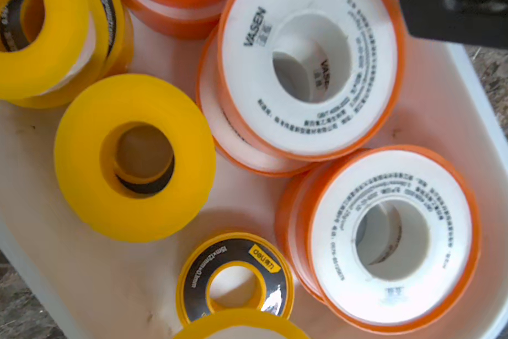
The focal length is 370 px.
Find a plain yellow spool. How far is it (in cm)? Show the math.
Location: (128, 100)
Edge pixels: (54, 158), (214, 158)
Size in pixels = 214 - 54 = 160 px
True size ≈ 5.8 cm
Depth = focal length × true size / size in pixels = 370 × 5.8 / 160 = 13.4 cm
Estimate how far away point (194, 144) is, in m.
0.139
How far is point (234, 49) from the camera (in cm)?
13.4
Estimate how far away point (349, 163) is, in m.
0.143
